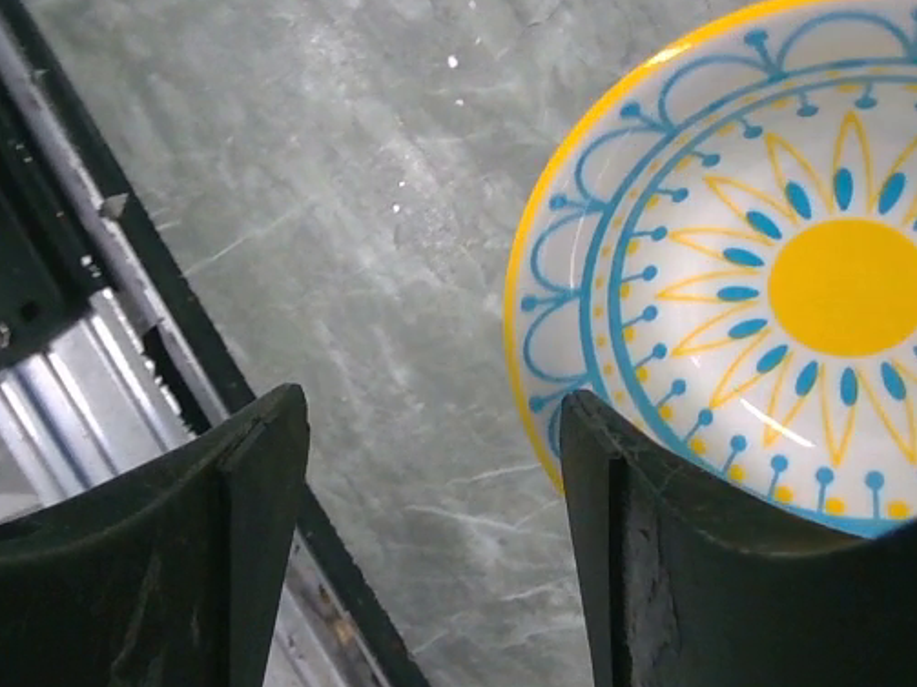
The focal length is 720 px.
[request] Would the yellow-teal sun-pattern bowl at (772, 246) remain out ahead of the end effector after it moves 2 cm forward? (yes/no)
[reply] yes
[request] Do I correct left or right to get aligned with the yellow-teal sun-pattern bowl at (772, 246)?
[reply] right
